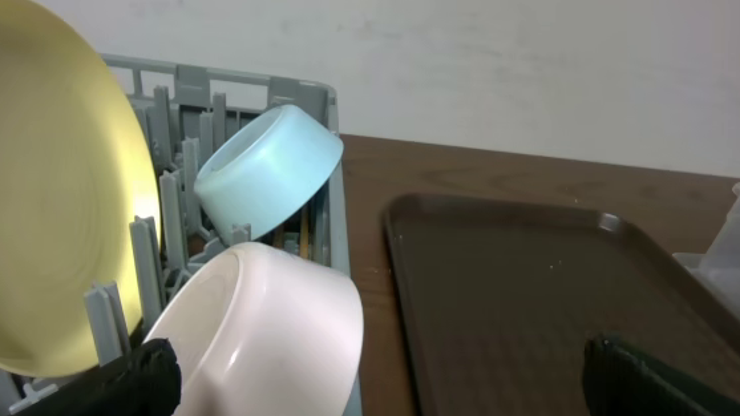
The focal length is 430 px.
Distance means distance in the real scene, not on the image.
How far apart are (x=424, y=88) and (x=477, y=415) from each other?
42.3cm

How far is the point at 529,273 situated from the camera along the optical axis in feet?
1.267

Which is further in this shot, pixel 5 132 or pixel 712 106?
pixel 712 106

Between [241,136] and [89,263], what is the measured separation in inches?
5.49

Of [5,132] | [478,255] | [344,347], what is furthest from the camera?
[478,255]

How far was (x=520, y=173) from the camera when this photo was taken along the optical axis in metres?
0.557

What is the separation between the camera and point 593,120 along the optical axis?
2.033ft

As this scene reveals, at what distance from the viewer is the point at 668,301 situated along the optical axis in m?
0.385

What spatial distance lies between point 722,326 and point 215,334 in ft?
1.370

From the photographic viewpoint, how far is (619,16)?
544 mm

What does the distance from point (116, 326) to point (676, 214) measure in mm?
608

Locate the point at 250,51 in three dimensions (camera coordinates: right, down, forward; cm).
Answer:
(-14.7, -19.3, 53.1)

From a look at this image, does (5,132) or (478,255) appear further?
(478,255)

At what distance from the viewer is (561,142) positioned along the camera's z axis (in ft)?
2.085

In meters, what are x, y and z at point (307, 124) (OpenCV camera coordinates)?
(-0.044, -0.058, 0.302)

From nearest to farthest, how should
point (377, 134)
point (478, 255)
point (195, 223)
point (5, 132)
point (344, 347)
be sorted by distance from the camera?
point (344, 347)
point (5, 132)
point (195, 223)
point (478, 255)
point (377, 134)

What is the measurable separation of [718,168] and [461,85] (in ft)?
1.521

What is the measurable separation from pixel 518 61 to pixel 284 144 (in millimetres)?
407

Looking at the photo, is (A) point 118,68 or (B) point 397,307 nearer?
(B) point 397,307

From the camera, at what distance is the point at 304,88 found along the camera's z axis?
0.450m

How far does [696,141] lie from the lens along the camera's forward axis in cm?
65.4

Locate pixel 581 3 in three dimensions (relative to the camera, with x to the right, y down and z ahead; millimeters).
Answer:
(264, -256, 531)

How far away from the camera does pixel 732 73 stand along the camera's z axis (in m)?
0.598
